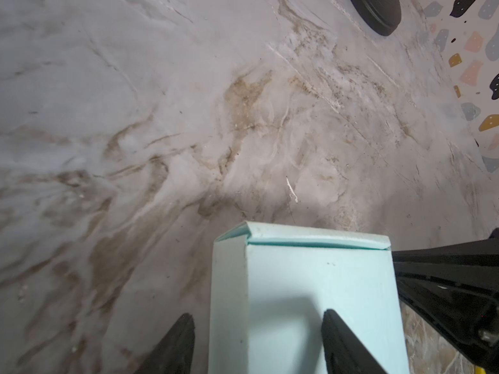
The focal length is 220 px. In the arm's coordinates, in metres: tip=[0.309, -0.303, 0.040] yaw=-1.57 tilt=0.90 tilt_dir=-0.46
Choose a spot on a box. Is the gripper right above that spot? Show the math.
Box: pixel (303, 283)
Going straight down, the gripper lands at: (255, 328)
Error right in the picture ≈ 0.016 m
Error up in the picture ≈ 0.017 m
Picture right, in the arm's axes = (cos(yaw), sin(yaw)) = (cos(-1.57), sin(-1.57)) = (0.001, -1.000)
Picture up, in the arm's axes = (-sin(yaw), cos(yaw)) = (1.000, 0.001)
Move = error right × picture right + error up × picture up = 0.016 × (0.001, -1.000) + 0.017 × (1.000, 0.001) = (0.017, -0.016) m
Goal = tip + move = (0.309, -0.303) + (0.017, -0.016) = (0.326, -0.319) m
Length of the move = √(0.017² + (-0.016)²) = 0.023 m
Lined up (within 0.02 m)? 0.023 ≥ 0.02, so no
